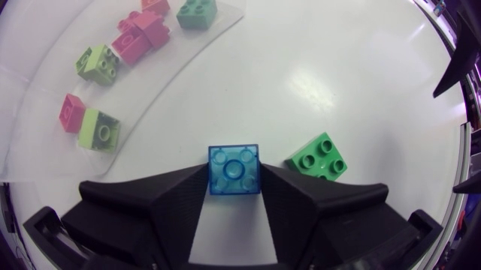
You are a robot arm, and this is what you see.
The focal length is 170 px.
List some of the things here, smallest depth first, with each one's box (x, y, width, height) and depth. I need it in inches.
1. teal toy brick: [286, 133, 61, 48]; 3.9 in
2. lime green toy brick: [78, 109, 42, 44]; 4.1 in
3. teal toy brick: [75, 45, 44, 41]; 4.7 in
4. red toy brick: [132, 10, 37, 39]; 4.9 in
5. red toy brick: [112, 27, 40, 37]; 5.0 in
6. teal toy brick: [177, 0, 40, 29]; 5.4 in
7. red toy brick: [117, 11, 23, 22]; 5.5 in

